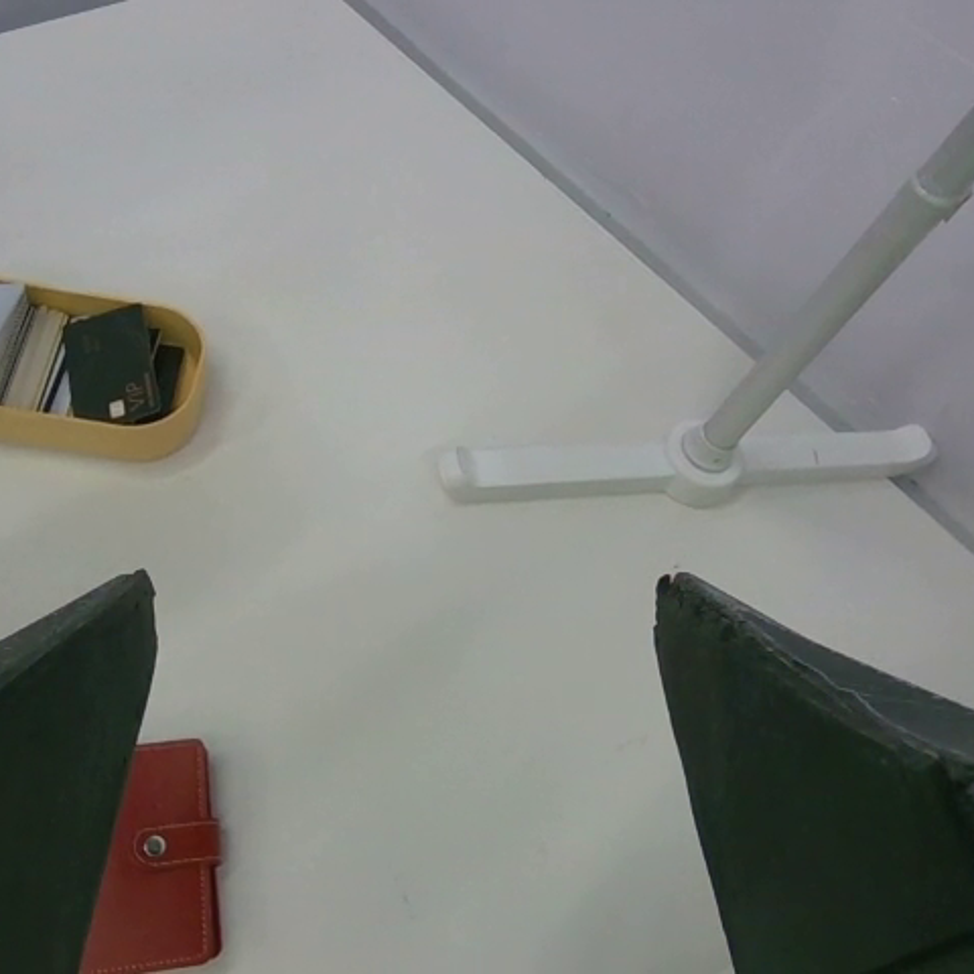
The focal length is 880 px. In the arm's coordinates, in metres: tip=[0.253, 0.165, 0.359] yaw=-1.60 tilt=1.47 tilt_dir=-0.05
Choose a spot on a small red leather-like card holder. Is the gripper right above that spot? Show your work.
Small red leather-like card holder: at (155, 908)
Where the gripper would land: (299, 901)
Offset right in the picture ≈ -0.067 m
Offset up in the picture ≈ -0.008 m
Picture right, in the arm's axes = (cos(yaw), sin(yaw)) = (cos(-1.60), sin(-1.60)) = (-0.029, -1.000)
Picture up, in the arm's axes = (-sin(yaw), cos(yaw)) = (1.000, -0.029)
Move = offset right × picture right + offset up × picture up = -0.067 × (-0.029, -1.000) + (-0.008) × (1.000, -0.029) = (-0.006, 0.067) m
Goal = tip + move = (0.253, 0.165) + (-0.006, 0.067) = (0.247, 0.232) m
Length of the move = √((-0.006)² + 0.067²) = 0.067 m
Lined up (within 0.02 m)? 0.067 ≥ 0.02, so no
